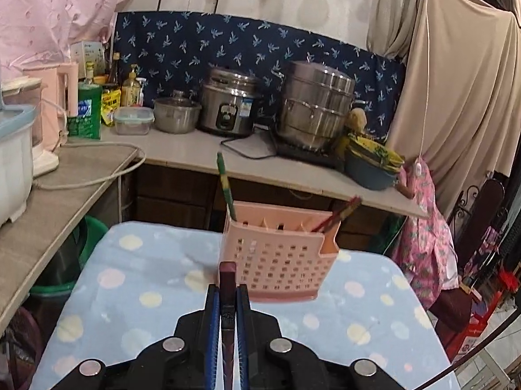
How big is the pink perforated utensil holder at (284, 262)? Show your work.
Actual size ≈ 15.8 cm
Opposite edges: (273, 301), (284, 206)
Apparent size = sqrt((284 - 273)^2 + (301 - 206)^2) = 96 px
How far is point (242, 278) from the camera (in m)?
0.414
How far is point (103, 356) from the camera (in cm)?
29.9
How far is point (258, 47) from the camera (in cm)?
105.6
